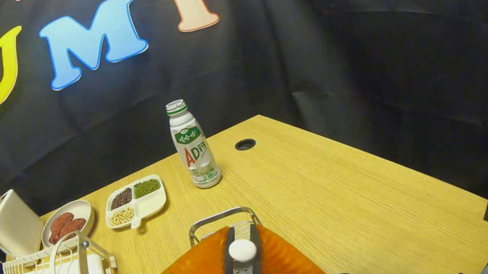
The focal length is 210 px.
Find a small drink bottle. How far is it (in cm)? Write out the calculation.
Location: (193, 145)
Opposite edges: (176, 150), (206, 137)
Apparent span = √((206 − 176)² + (150 − 137)²) = 33 px
Physical span ≈ 5.9 cm
Distance from the camera = focal length × physical span / apparent span = 210 × 5.9 / 33 = 37.5 cm
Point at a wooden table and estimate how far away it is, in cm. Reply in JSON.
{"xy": [362, 208], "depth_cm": 25.6}
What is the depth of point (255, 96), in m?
0.85
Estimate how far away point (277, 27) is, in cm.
73.9
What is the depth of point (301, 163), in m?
0.41
